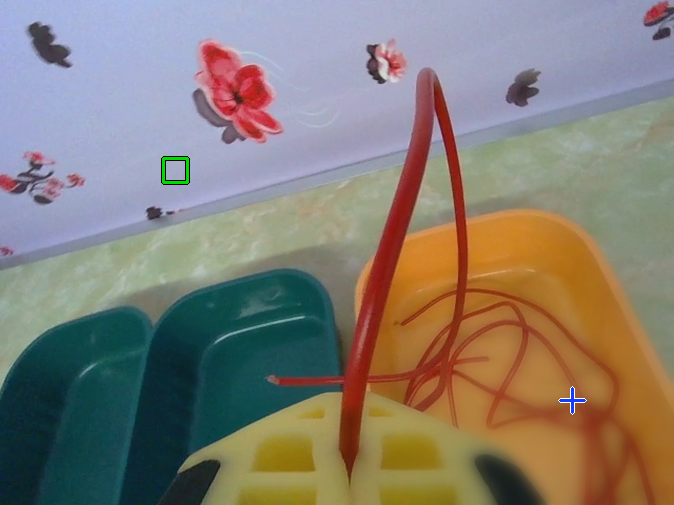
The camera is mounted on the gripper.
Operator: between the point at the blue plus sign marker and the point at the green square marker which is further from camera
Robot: the point at the green square marker
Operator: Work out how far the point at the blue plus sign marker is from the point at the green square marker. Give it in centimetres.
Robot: 47.6 cm
